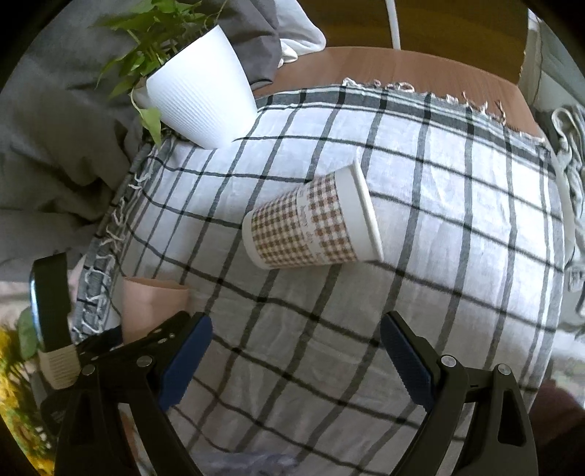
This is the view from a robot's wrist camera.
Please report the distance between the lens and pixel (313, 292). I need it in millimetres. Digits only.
185

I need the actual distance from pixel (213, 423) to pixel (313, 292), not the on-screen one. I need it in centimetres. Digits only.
17.9

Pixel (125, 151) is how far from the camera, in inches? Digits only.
11.0

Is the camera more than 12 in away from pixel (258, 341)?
No

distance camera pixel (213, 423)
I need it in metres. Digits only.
0.174

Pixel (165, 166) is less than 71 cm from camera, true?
Yes

